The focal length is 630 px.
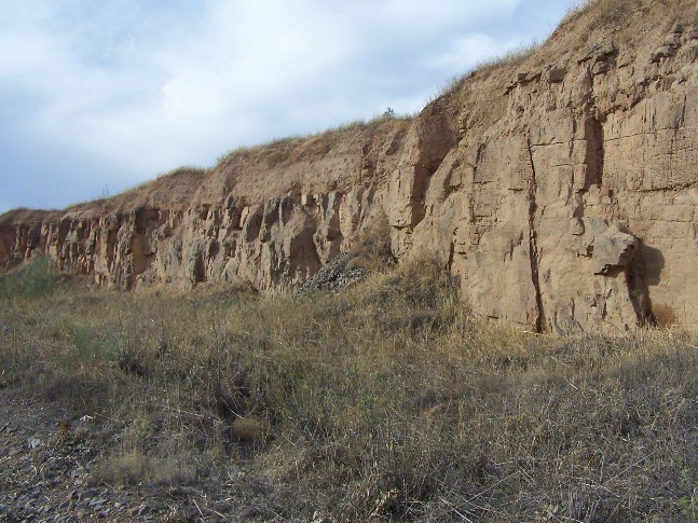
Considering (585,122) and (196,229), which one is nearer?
(585,122)

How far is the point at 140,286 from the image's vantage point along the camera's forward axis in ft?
76.0

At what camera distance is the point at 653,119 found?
7.89 metres

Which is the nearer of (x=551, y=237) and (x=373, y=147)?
(x=551, y=237)

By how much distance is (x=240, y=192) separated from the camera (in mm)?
19730

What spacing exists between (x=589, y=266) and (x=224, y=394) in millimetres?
5019

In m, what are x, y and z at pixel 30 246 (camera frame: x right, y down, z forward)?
(-14.90, -0.72, 30.22)

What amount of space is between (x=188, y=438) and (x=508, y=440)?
2838 millimetres

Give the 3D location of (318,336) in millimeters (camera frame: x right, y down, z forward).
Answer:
(-440, 1111, 9315)

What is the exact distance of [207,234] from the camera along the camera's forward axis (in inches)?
805

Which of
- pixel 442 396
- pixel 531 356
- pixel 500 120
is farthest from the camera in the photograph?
pixel 500 120

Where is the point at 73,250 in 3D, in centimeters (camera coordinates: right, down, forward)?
(-1181, -48, 2763)

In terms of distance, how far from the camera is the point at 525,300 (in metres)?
9.18

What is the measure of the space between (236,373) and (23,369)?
2872mm

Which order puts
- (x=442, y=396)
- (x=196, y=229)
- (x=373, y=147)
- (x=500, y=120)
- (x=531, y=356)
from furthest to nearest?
(x=196, y=229) > (x=373, y=147) > (x=500, y=120) > (x=531, y=356) > (x=442, y=396)

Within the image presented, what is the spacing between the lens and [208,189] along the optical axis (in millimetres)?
21323

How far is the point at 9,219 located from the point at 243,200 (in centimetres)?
1808

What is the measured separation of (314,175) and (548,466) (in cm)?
1357

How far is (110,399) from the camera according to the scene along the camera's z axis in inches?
261

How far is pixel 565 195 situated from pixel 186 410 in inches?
232

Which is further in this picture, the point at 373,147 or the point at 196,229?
the point at 196,229

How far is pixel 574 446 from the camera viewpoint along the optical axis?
4.27 metres

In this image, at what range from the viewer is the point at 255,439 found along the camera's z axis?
5.75 m
